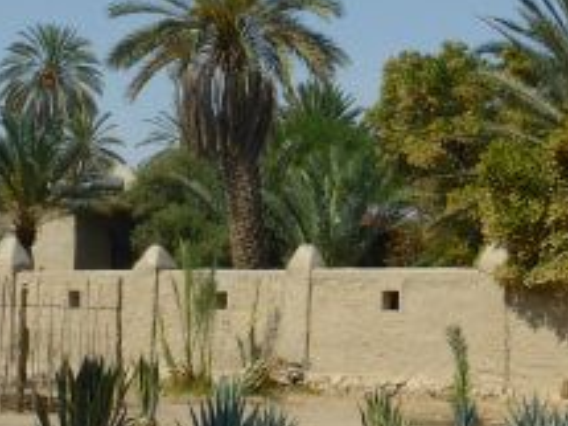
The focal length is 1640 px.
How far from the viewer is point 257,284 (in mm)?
26204

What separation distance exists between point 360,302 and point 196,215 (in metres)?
17.4

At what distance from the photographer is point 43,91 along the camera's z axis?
53.1 metres

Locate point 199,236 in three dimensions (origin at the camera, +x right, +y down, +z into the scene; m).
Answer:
(-2.14, 0.60, 41.67)

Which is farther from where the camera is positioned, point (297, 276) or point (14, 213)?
point (14, 213)

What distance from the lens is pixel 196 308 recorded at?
85.8 feet

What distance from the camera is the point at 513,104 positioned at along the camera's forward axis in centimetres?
3278

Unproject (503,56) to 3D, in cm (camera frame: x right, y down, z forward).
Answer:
(469, -333, 3484)

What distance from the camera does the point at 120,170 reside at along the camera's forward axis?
56.1 metres

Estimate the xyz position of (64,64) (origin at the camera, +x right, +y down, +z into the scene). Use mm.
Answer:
(-7118, -4813, 53376)

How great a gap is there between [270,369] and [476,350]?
367 cm

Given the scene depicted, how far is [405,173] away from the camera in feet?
121

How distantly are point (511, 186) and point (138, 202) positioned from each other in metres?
23.9

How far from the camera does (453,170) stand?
35.2 meters

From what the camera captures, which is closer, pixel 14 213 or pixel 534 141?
pixel 534 141

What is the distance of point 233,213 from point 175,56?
130 inches

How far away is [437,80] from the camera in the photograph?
36260mm

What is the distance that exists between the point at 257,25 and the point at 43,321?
898 cm

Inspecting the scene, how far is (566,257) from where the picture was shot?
72.0ft

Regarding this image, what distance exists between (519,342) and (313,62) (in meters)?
10.0
